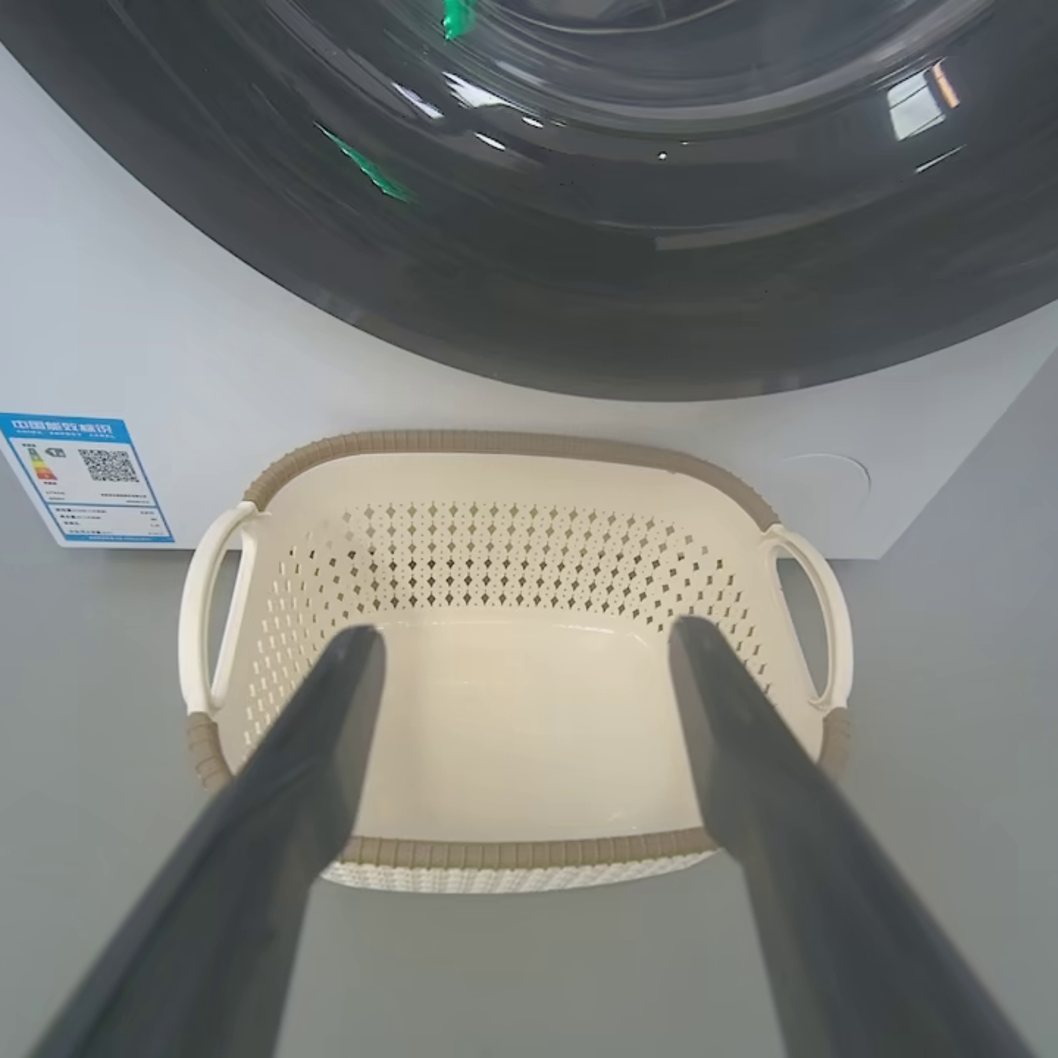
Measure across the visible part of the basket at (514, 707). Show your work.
Real span ≈ 22.1 cm
Endpoints: (511, 890), (520, 434)
Span in pixels = √((520 - 511)² + (890 - 434)²) = 456 px
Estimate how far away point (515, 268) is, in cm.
27.3
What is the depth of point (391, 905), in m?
0.350
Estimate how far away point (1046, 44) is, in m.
0.231
